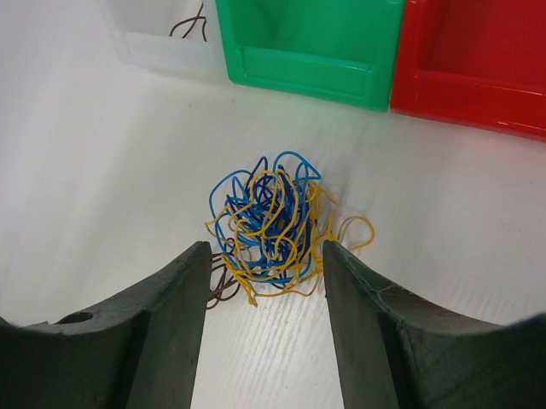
From the camera's point of view, which is nearer: the spot at pixel (193, 343) or the spot at pixel (434, 157)? Use a full sentence.
Answer:
Weighing the spot at pixel (193, 343) against the spot at pixel (434, 157) for camera distance, the nearer is the spot at pixel (193, 343).
From the camera's point of view, is the spot at pixel (95, 82) more than 20 cm away?
Answer:
Yes.
What's the depth of the spot at pixel (235, 112) in this frame? Use a full sentence.
Answer:
The photo places the spot at pixel (235, 112) at a depth of 30.8 cm.
is the spot at pixel (307, 244) further away than 20 cm from cam
Answer:
Yes.
Compared with the spot at pixel (460, 177), is the spot at pixel (178, 62) farther from the camera?
Answer:
Yes.
